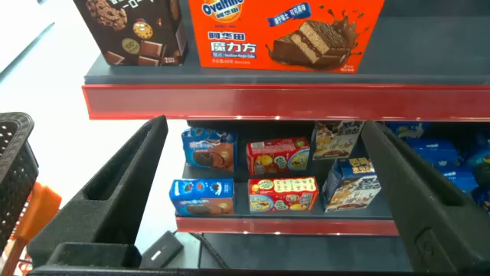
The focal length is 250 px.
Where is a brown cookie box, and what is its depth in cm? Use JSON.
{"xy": [119, 19], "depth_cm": 25.9}
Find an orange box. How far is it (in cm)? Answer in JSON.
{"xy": [285, 34], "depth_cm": 25.9}
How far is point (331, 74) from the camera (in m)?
0.286
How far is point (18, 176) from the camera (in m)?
0.312
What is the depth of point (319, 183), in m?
0.674
